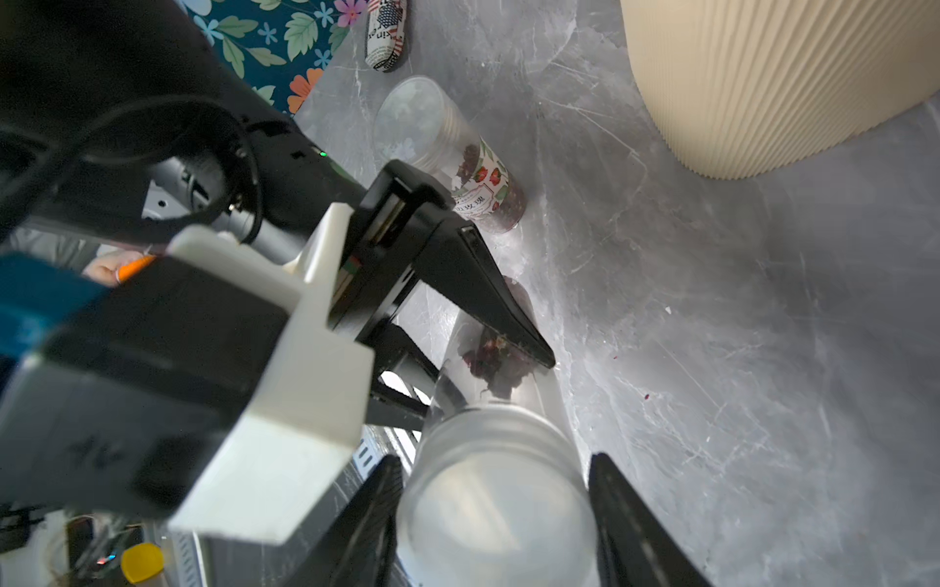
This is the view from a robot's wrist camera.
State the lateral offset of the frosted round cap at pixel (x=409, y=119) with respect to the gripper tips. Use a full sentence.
The TCP must translate sideways to align with the frosted round cap at pixel (x=409, y=119), by 57 millimeters left.
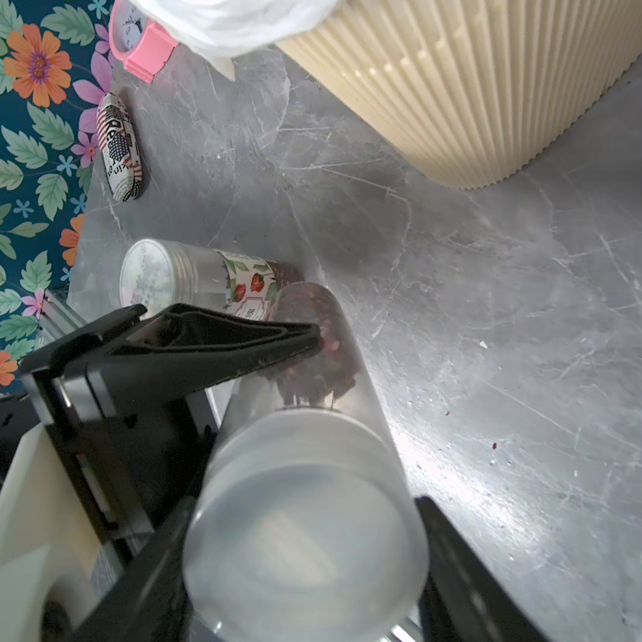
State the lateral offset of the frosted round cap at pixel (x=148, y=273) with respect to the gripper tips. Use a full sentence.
The TCP must translate sideways to align with the frosted round cap at pixel (x=148, y=273), by 107 millimeters left.
